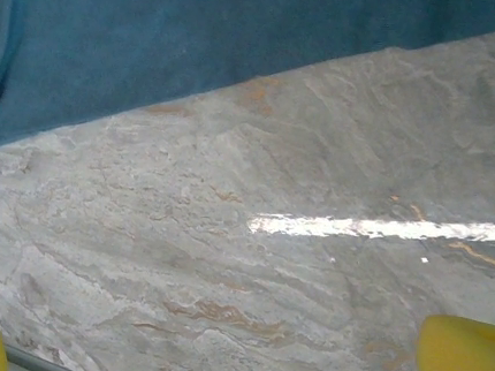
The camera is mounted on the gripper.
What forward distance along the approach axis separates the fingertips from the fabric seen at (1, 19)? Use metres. 0.181 metres
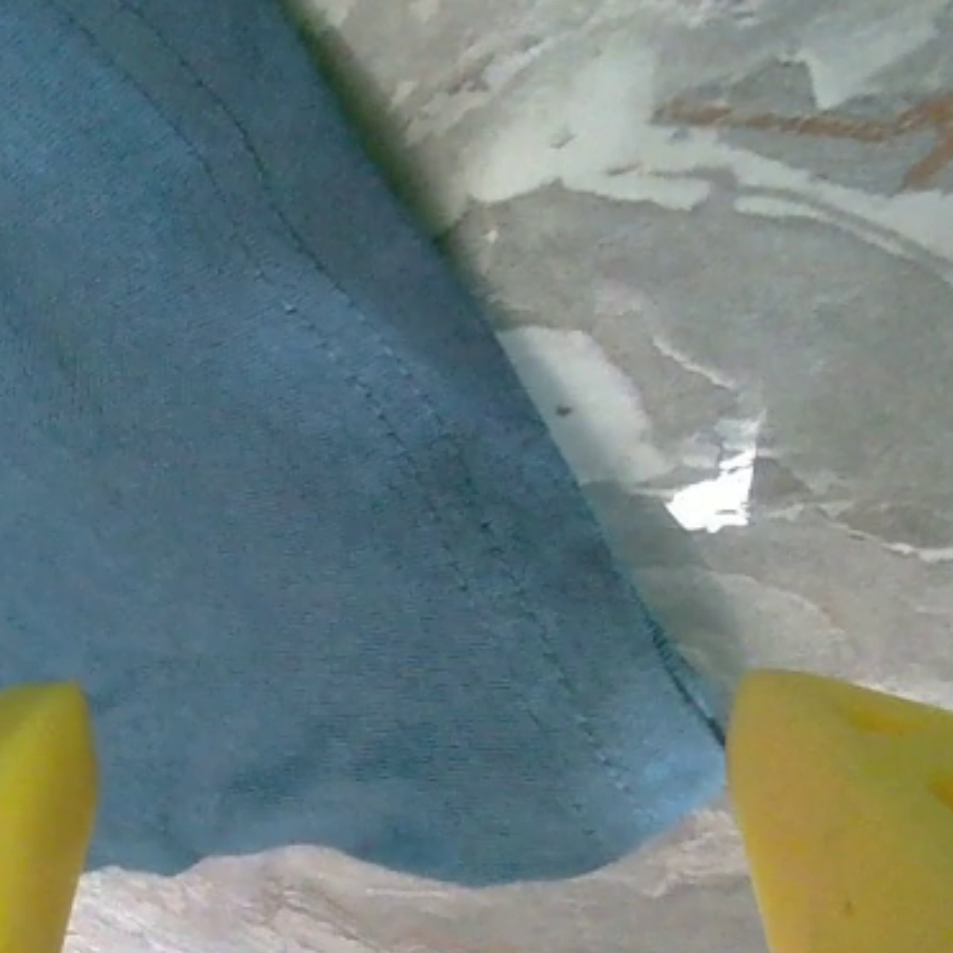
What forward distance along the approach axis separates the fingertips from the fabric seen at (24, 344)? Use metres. 0.047 metres
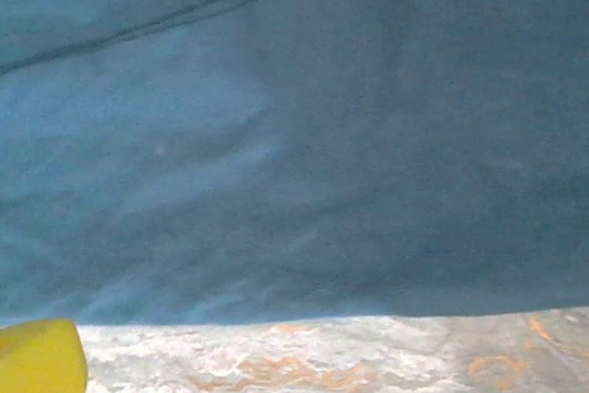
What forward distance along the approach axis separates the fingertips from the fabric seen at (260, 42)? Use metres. 0.100 metres
